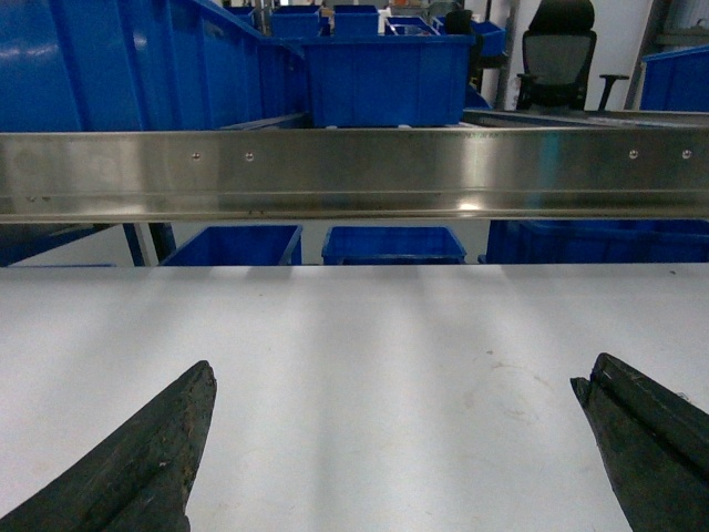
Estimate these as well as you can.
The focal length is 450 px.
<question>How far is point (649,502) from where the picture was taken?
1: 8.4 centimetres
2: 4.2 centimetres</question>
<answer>1</answer>
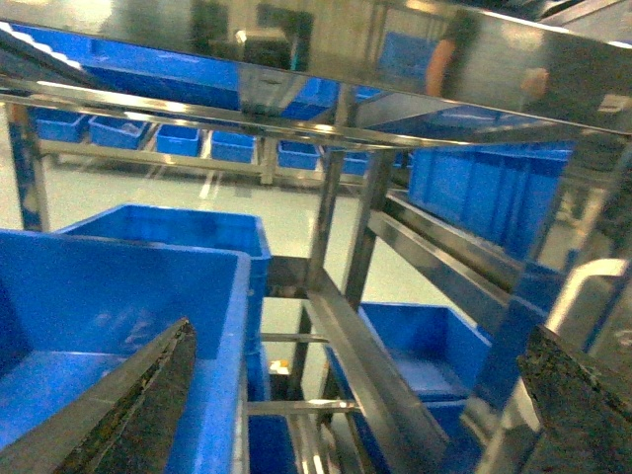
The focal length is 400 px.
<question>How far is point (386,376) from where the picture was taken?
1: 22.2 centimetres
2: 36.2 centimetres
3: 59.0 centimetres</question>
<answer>3</answer>
